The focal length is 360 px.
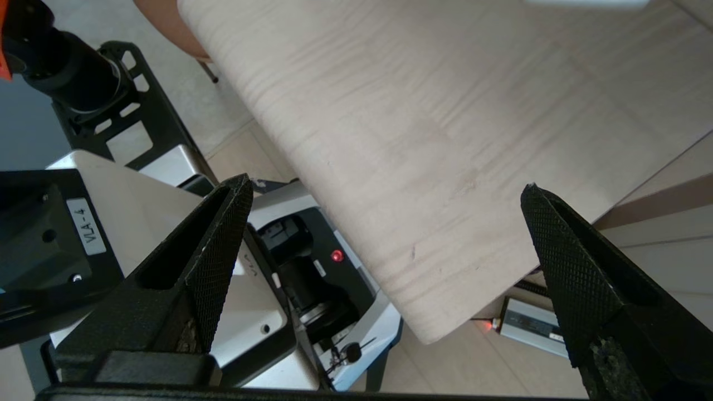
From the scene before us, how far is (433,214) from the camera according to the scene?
31.6 cm

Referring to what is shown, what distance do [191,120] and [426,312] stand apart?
4.238 ft

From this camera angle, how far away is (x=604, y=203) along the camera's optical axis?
29.4 centimetres

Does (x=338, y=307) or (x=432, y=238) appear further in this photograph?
(x=338, y=307)

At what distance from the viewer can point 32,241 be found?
0.215 meters

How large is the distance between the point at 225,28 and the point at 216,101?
100.3 cm

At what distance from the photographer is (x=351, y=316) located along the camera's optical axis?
2.970 feet

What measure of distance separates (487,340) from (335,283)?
463mm

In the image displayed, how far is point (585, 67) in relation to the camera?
1.058ft

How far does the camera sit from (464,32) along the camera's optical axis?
13.81 inches

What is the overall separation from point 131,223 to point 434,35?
1.042 ft

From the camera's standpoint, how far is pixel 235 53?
1.276ft

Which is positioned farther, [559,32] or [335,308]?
[335,308]

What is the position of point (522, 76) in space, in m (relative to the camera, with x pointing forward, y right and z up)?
(0.331, 0.153, 0.115)

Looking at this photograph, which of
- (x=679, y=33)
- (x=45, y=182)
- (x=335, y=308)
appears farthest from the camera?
(x=335, y=308)

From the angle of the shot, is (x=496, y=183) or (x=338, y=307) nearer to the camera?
(x=496, y=183)

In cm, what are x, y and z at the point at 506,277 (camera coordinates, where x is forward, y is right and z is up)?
(29.4, 12.3, -6.3)

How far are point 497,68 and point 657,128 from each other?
143mm

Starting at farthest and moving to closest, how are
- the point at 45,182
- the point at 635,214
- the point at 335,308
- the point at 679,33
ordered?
the point at 335,308
the point at 679,33
the point at 635,214
the point at 45,182

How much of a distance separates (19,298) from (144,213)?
0.360 feet

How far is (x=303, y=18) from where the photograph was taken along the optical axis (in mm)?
382

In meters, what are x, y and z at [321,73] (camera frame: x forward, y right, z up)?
(0.365, -0.036, 0.130)

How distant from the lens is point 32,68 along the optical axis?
43.1cm
